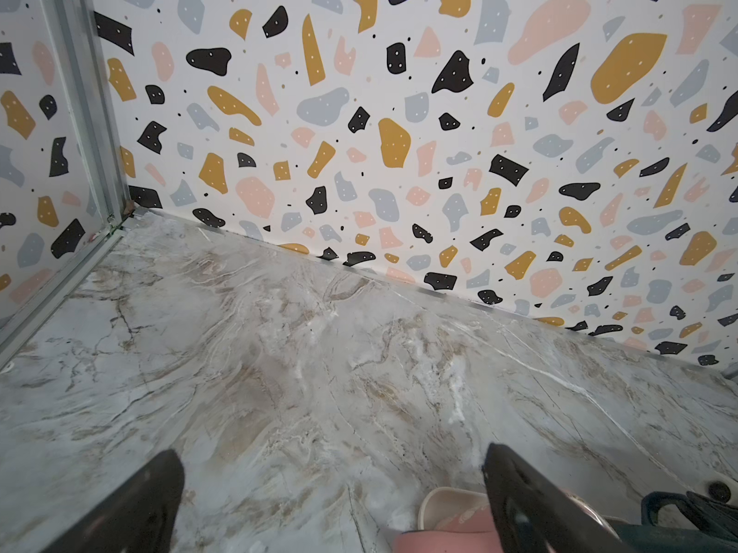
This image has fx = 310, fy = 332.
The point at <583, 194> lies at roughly 0.475 m from the camera.
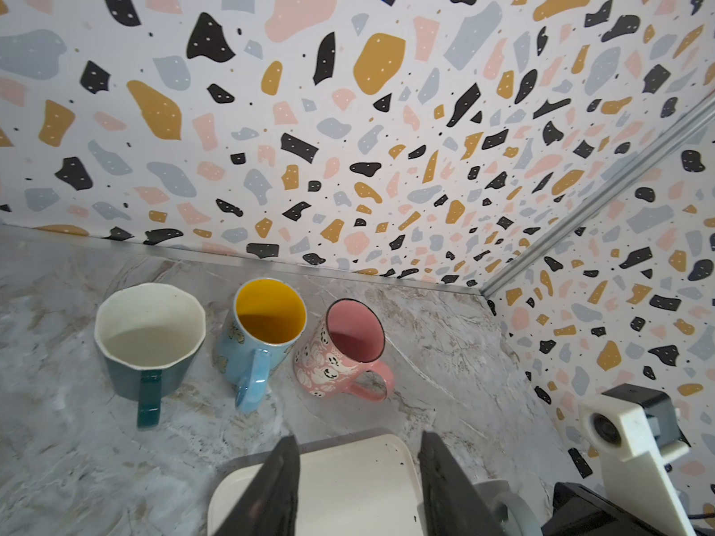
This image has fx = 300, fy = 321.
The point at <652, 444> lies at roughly 0.185 m from the camera.
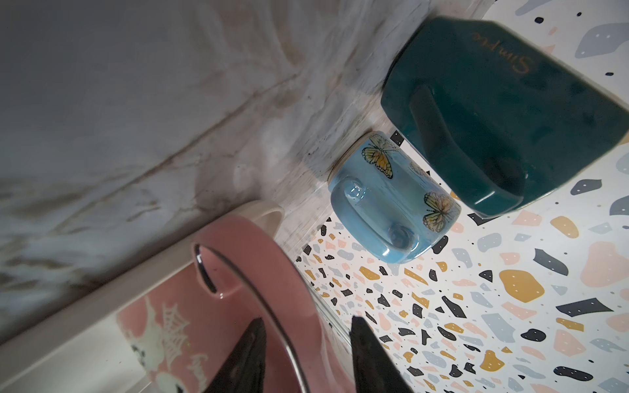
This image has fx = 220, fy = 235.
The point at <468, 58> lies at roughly 0.121 m from the camera.
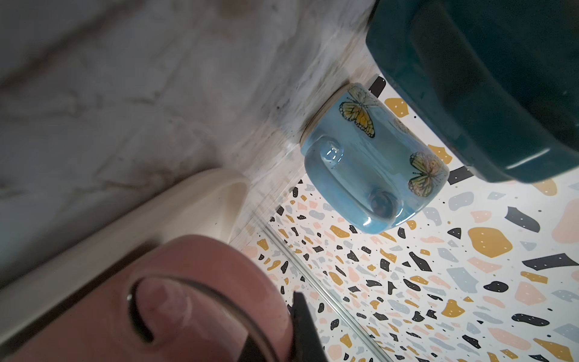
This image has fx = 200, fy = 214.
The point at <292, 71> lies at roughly 0.101 m from the camera.
